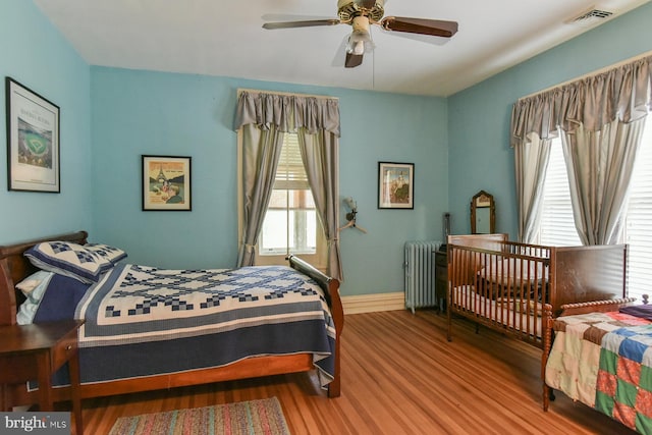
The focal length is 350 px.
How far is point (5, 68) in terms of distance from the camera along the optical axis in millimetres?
2109

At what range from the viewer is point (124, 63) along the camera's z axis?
347 cm

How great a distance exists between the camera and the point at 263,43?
3.06 meters

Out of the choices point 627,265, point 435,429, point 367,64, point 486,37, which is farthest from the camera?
point 367,64

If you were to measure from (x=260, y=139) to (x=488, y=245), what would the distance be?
8.62 ft

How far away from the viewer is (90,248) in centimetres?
257

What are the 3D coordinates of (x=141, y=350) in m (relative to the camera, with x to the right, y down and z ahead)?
(-1.09, 0.79, 2.09)

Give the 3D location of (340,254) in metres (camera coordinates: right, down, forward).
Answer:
(0.18, 0.44, 4.24)

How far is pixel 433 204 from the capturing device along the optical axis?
463 centimetres

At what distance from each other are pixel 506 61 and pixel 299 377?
3478 millimetres

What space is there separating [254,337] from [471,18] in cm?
277

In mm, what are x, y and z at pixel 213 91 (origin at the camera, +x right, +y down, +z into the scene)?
(-1212, -1360, 3812)

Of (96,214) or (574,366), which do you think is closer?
(574,366)

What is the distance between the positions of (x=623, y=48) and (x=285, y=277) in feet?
10.0

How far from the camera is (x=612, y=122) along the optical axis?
8.64ft

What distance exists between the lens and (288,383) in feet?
8.45

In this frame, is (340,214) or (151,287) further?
(340,214)

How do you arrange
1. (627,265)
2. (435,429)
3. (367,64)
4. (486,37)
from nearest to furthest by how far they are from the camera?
(435,429)
(627,265)
(486,37)
(367,64)

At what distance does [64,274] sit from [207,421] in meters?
1.23

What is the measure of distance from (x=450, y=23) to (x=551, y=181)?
1949mm

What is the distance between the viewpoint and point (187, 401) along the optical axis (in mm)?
2320

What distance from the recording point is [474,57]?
3381 mm
